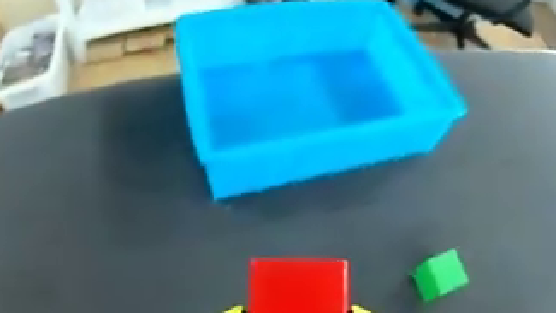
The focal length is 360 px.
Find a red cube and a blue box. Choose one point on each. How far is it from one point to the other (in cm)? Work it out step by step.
Red cube: at (298, 307), depth: about 11.0 cm
Blue box: at (317, 149), depth: about 27.6 cm
Gap in the image plane: about 6.3 cm
Depth gap = 27.6 - 11.0 = 16.6 cm
Straight-line distance = sqrt(gap in the image plane^2 + depth gap^2) = sqrt(6.3^2 + 16.6^2) = 17.8 cm
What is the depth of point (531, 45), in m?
1.86
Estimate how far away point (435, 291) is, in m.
0.26
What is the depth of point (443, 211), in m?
0.32
